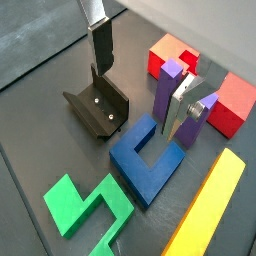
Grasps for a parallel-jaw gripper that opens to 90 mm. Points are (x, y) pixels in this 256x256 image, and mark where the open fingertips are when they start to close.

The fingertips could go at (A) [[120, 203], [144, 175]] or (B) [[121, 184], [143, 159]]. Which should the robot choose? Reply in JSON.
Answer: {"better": "B", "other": "finger_hits_object"}

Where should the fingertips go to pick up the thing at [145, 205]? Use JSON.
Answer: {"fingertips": [[122, 187], [144, 160]]}

